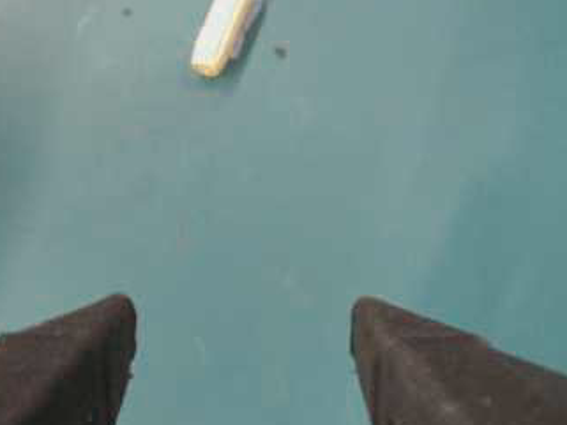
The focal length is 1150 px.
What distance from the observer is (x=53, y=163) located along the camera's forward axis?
10.11 inches

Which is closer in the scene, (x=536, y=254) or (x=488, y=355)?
(x=488, y=355)

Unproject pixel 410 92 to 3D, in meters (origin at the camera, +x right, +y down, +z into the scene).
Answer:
(0.029, -0.027, 0.261)

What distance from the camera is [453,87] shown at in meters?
0.261

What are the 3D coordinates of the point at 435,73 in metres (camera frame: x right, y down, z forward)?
(0.034, -0.031, 0.262)

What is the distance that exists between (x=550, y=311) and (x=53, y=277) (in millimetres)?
107

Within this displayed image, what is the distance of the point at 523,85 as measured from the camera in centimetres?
26.1

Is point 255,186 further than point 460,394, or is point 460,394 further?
point 255,186

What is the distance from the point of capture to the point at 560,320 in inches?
9.65

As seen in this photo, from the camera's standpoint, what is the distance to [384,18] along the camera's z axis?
266 millimetres

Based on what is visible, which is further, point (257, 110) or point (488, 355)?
point (257, 110)

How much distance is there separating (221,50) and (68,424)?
5.72 inches

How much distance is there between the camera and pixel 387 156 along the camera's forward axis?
25.7 cm

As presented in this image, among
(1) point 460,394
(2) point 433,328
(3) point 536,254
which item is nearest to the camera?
(1) point 460,394

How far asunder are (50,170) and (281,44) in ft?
0.196

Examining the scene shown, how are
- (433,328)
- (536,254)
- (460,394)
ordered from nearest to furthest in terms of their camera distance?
(460,394) < (433,328) < (536,254)

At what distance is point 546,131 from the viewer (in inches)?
10.14

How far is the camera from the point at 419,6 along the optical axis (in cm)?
26.7

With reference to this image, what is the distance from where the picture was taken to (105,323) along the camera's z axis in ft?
0.472

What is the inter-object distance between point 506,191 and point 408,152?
0.075 ft

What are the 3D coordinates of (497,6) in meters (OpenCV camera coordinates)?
(0.049, -0.047, 0.266)

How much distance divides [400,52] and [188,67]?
0.048m
